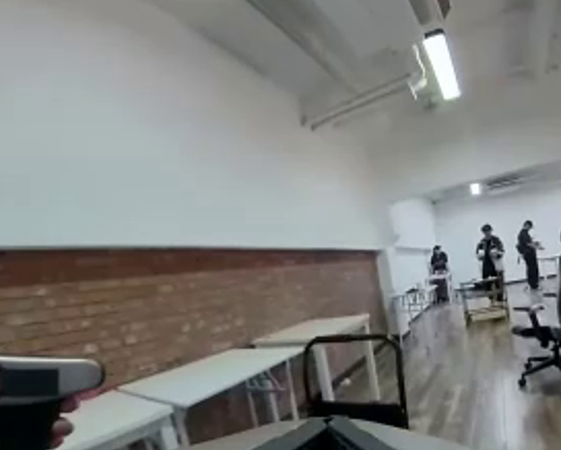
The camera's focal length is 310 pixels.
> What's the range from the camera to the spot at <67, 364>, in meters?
0.196
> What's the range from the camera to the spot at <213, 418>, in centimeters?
169.0
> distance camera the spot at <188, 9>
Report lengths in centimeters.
207.2
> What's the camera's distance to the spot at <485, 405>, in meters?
1.664
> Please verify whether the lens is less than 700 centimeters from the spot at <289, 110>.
Yes
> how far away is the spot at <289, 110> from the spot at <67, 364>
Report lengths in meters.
3.192
